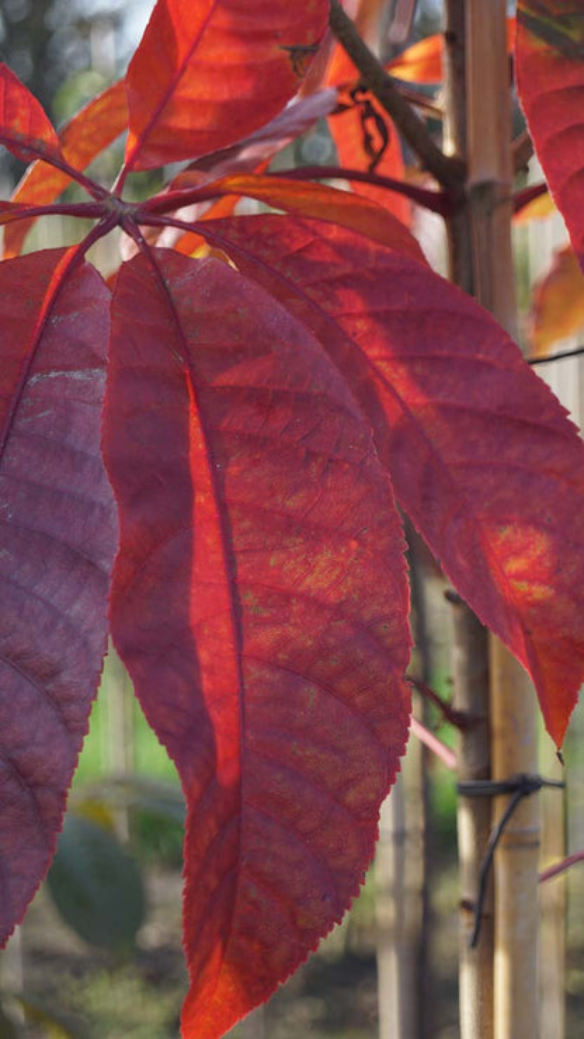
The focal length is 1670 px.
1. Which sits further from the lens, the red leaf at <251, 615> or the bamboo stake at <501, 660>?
the bamboo stake
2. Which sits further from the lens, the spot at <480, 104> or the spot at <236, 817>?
the spot at <480, 104>
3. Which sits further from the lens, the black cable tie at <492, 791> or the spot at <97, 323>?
the black cable tie at <492, 791>
